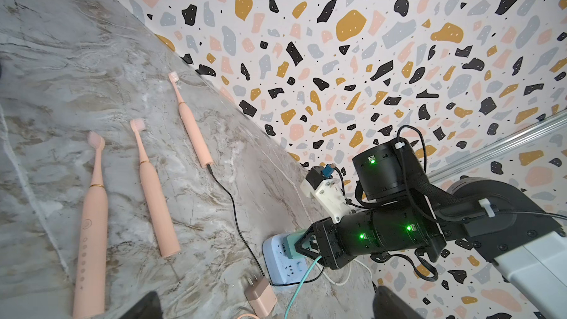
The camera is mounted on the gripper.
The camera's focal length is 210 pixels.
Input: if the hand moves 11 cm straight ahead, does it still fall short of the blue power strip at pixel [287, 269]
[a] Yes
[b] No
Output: a
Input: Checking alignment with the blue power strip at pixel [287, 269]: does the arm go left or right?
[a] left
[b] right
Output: b
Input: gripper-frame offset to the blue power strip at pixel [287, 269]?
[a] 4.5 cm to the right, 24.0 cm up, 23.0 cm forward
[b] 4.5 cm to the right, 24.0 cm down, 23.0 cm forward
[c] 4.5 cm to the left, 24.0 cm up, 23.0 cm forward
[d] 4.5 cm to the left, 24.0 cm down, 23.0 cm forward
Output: b
